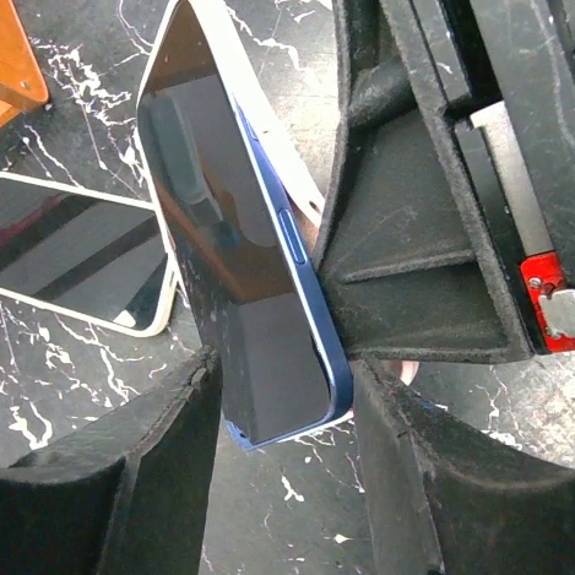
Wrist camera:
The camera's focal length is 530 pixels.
Q: How far do I shift left or right to line up with the blue phone @ column 217, row 190? Answer in a sentence.
A: Seen from the wrist camera, the blue phone @ column 217, row 190 is offset from the fingertips by 22 millimeters left.
Q: Determine the axial distance between the fingertips and the blue phone @ column 217, row 190. Answer in a sentence.
A: Depth-wise, along the approach, the blue phone @ column 217, row 190 lies in front of the fingers by 55 millimeters.
